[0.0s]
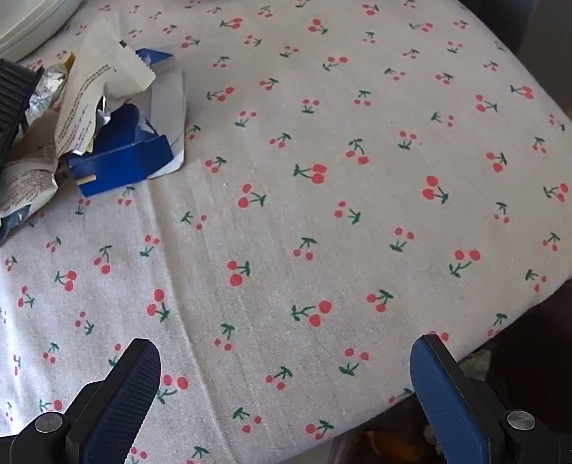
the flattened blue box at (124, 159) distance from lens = 7 in
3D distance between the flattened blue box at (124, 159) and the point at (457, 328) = 7 in
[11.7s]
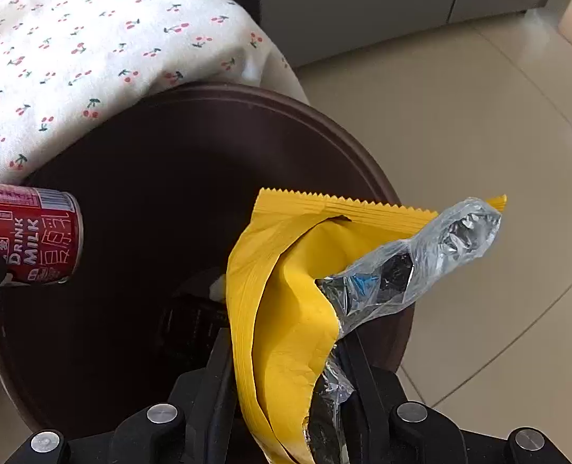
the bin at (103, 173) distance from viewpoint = 10 in
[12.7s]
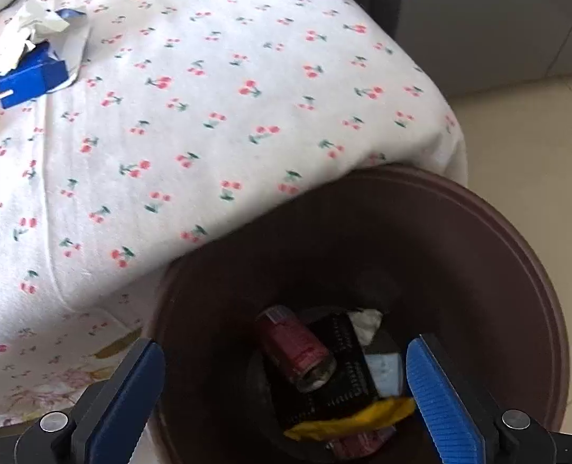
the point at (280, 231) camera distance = 10 in
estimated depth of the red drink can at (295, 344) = 13 in
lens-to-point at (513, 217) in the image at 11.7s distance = 19 in
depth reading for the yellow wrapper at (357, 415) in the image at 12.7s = 13 in
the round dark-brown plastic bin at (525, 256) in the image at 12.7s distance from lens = 8 in
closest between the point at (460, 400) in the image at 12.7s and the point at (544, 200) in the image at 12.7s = The point at (460, 400) in the image at 12.7s
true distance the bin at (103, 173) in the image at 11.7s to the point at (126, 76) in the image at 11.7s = 3 in
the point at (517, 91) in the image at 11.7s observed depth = 23 in
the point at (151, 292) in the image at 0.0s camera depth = 7 in
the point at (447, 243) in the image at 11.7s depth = 4 in
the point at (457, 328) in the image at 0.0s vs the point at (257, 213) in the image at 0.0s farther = The point at (257, 213) in the image at 0.0s
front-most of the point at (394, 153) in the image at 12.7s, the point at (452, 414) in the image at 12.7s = The point at (452, 414) in the image at 12.7s
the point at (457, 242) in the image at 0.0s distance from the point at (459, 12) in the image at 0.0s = 7 in
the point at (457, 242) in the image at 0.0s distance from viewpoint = 7 in
